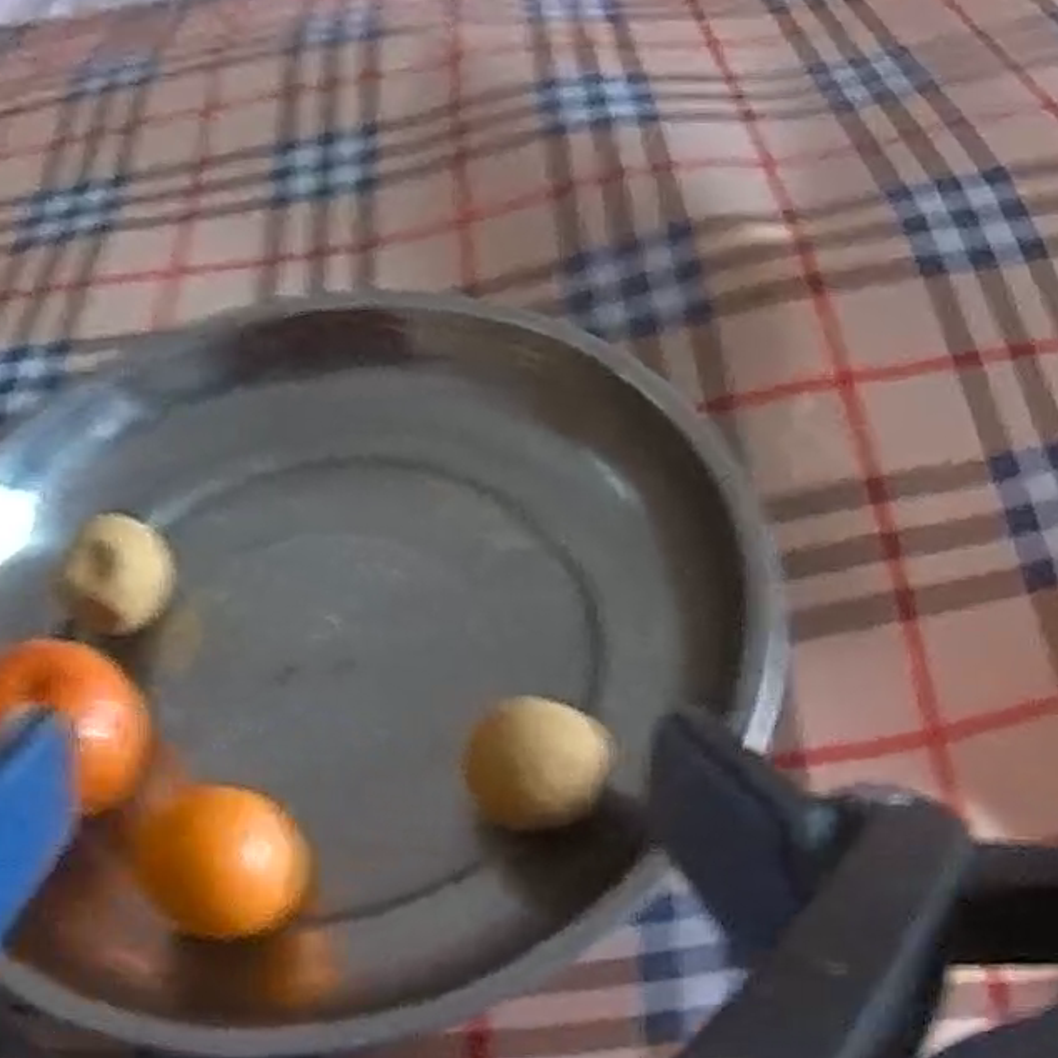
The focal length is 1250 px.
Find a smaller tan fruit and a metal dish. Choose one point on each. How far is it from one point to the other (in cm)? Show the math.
Smaller tan fruit: at (537, 765), depth ≈ 24.0 cm
Metal dish: at (425, 509), depth ≈ 32.4 cm
Difference in the image plane ≈ 5.0 cm
Depth difference = 32.4 - 24.0 = 8.4 cm
Total distance = sqrt(difference in the image plane^2 + depth difference^2) = sqrt(5.0^2 + 8.4^2) = 9.8 cm
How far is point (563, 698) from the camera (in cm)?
27.5
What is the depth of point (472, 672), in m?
0.286
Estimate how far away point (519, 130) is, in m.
0.418
